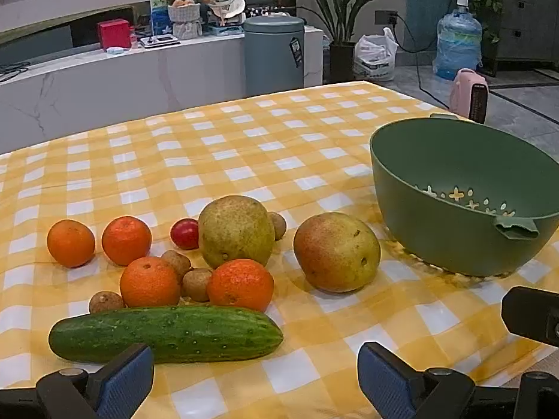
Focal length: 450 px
how far the cucumber at [187, 332] from the yellow-green fruit at [234, 224]
In cm, please. Answer: 9.6 centimeters
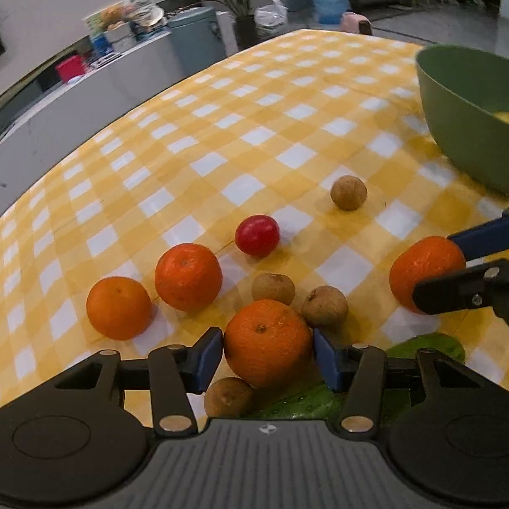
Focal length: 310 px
how far the green bowl at [465, 85] from the cherry tomato at [258, 233]
In cm, please. Answer: 30.4 centimeters
